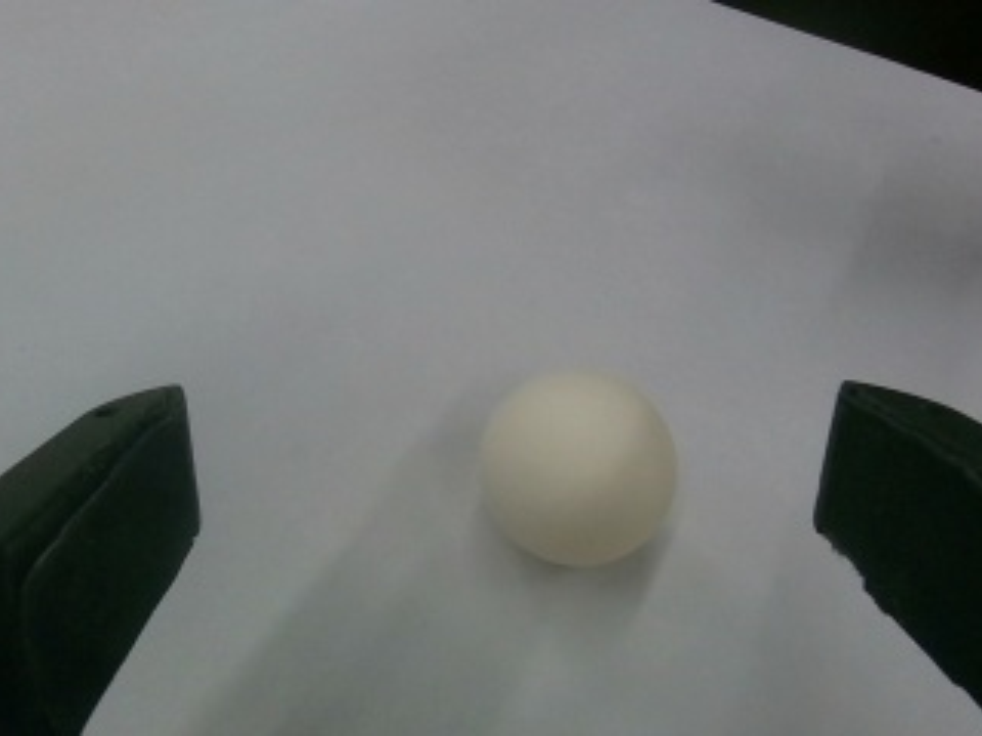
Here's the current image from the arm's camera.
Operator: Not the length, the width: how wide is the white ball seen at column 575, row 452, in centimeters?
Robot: 3.7 cm
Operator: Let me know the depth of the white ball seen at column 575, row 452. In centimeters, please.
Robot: 12.6 cm
